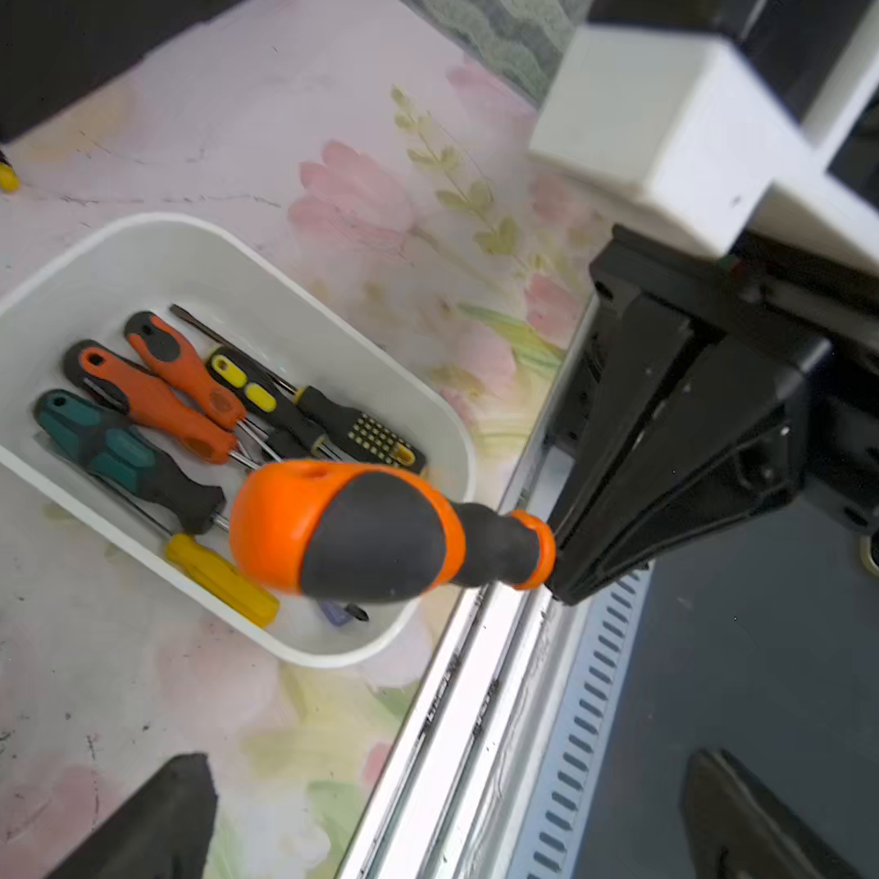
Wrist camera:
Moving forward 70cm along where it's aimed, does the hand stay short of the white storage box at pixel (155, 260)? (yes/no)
no
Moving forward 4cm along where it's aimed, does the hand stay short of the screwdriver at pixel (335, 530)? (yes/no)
no
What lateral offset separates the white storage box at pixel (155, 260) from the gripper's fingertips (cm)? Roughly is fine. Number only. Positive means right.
-18
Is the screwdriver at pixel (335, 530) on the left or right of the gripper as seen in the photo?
left
